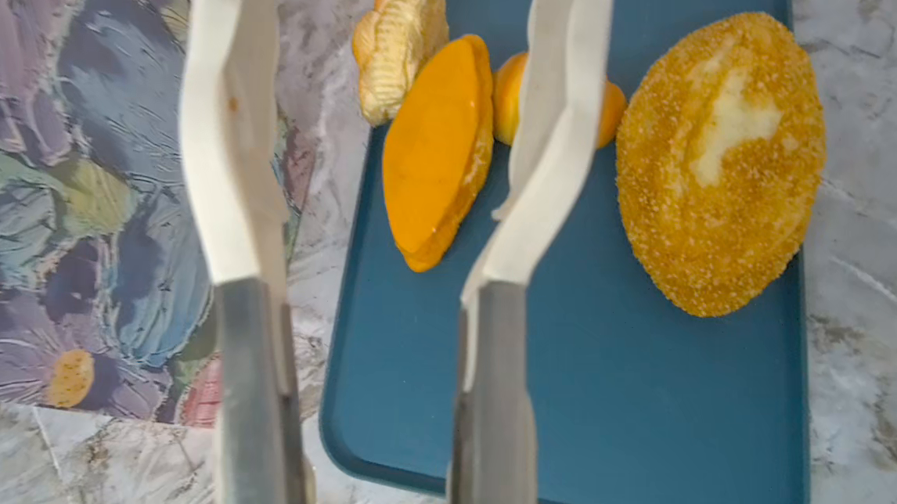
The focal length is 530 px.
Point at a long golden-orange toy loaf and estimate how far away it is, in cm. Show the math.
Location: (720, 129)
Edge pixels: (717, 23), (725, 314)
Span in the image = sqrt((725 - 717)**2 + (314 - 23)**2) = 291 px
Physical span ~ 15.0 cm
Depth = focal length * physical span / span in the image = 530 * 15.0 / 291 = 27.3 cm
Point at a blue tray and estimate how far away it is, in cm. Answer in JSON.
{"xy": [668, 397], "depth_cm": 29.6}
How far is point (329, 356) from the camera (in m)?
0.356
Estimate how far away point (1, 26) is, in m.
0.198
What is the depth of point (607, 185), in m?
0.339
